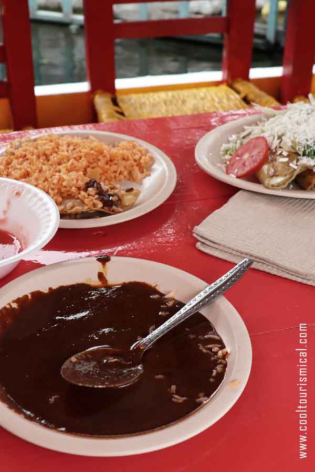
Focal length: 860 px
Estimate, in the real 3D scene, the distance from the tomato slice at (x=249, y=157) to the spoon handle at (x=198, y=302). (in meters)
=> 0.262 metres
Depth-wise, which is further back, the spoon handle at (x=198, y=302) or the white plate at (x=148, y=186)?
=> The white plate
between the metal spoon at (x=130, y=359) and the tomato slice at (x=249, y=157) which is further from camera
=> The tomato slice
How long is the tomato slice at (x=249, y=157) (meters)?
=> 0.054 metres
